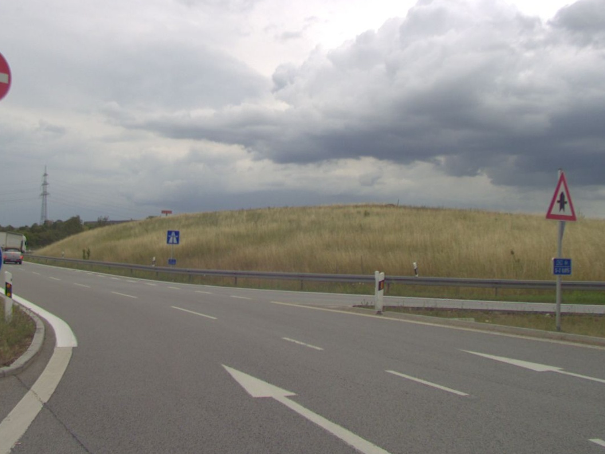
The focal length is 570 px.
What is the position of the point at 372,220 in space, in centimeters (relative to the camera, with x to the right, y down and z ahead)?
(582, -54, 5003)

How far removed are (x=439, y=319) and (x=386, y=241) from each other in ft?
82.2

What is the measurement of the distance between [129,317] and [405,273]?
1839cm

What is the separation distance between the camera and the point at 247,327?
458 inches

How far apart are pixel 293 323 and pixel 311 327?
572 mm

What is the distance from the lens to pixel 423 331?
11737 mm

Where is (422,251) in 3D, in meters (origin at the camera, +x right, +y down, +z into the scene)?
(6.86, 1.43, 34.61)

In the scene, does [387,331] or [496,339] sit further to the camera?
[387,331]

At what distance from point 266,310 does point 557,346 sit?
24.6ft

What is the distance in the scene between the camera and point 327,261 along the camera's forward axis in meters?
32.4

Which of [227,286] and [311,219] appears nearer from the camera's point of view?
[227,286]

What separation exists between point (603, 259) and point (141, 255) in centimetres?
3474

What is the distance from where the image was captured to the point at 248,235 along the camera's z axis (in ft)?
162

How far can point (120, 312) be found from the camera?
533 inches

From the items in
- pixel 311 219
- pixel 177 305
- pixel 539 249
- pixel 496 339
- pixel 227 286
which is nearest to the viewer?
pixel 496 339

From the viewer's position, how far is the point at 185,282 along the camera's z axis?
101 ft

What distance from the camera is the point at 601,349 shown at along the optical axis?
9784 mm

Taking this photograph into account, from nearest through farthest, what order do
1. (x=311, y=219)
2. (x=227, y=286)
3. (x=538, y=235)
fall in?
(x=227, y=286) → (x=538, y=235) → (x=311, y=219)

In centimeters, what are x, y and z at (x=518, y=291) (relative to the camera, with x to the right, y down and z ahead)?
(885, 261, 2528)

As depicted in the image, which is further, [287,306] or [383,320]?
[287,306]

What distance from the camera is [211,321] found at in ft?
40.4

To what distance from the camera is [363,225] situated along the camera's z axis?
46027 mm

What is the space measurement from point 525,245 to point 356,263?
9335 mm
